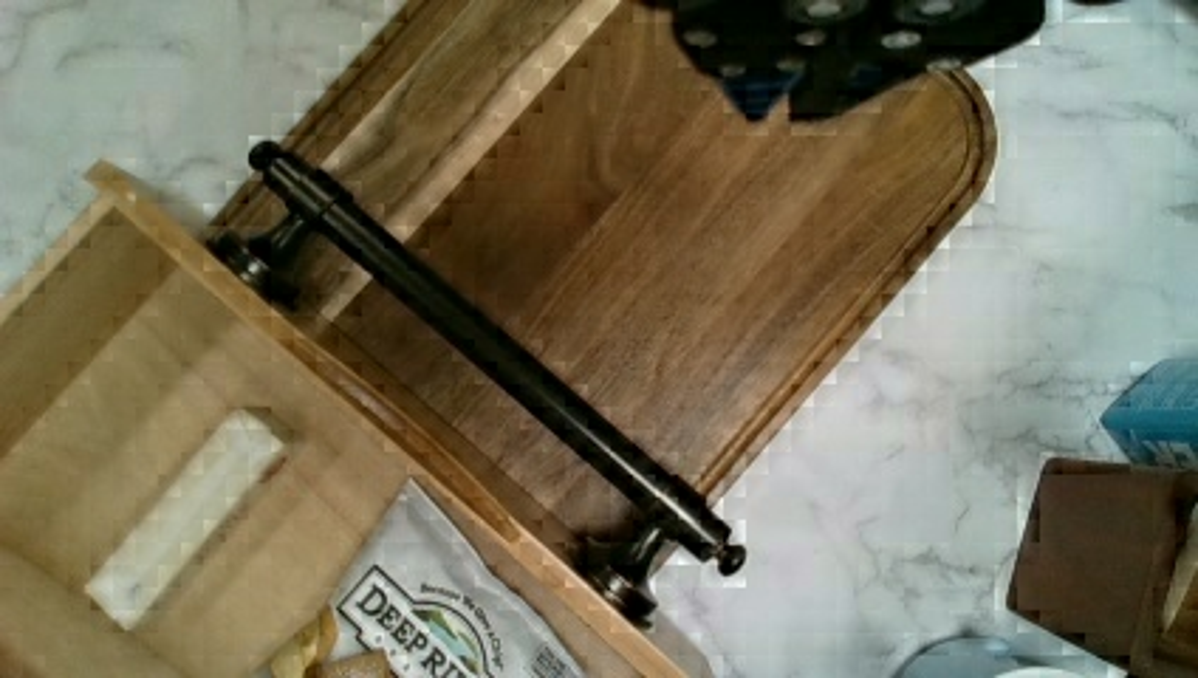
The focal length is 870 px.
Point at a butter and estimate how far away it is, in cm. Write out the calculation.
Location: (185, 515)
Edge pixels: (105, 609), (266, 424)
Size in the image = √((266 - 105)² + (609 - 424)²) = 245 px
True size ≈ 11.8 cm
Depth = focal length · true size / size in the image = 870 · 11.8 / 245 = 41.9 cm
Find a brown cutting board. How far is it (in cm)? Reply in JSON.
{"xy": [665, 266], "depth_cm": 47.7}
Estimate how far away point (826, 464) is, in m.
0.481
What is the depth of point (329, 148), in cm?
49.3
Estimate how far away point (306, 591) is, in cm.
45.5
